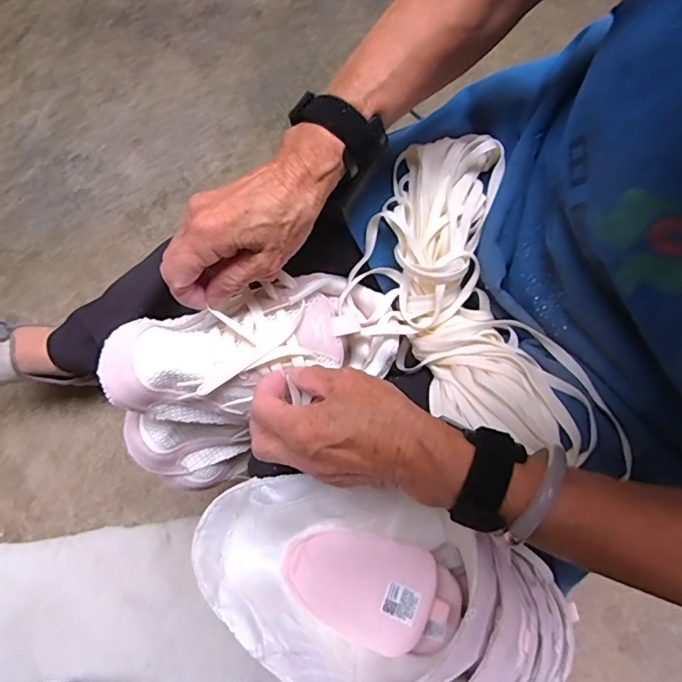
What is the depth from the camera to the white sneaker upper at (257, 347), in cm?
40.0
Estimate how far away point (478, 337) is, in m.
0.38
